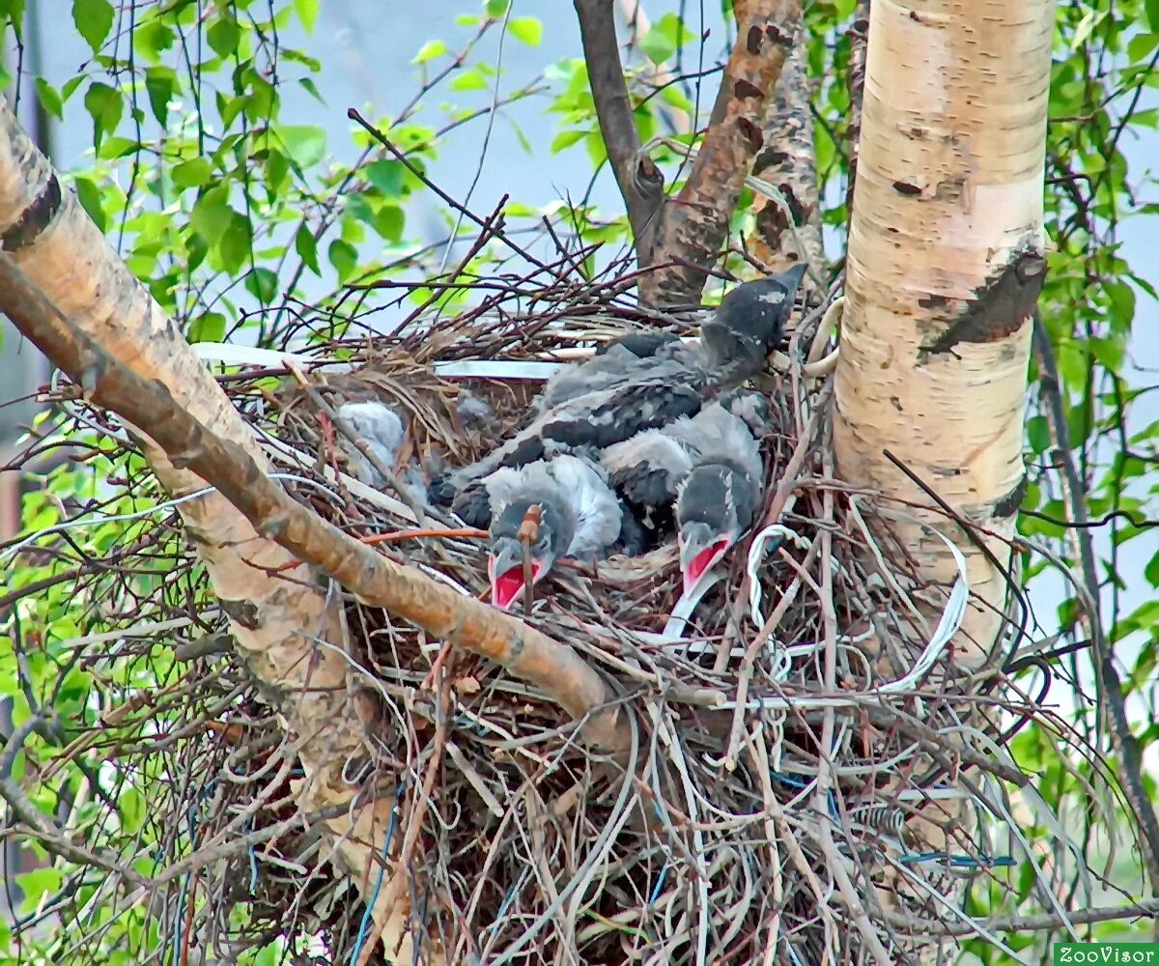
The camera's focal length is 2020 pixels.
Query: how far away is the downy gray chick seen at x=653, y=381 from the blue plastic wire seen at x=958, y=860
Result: Approx. 1.5 feet.
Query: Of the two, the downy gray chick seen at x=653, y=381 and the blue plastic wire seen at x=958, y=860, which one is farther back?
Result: The downy gray chick.
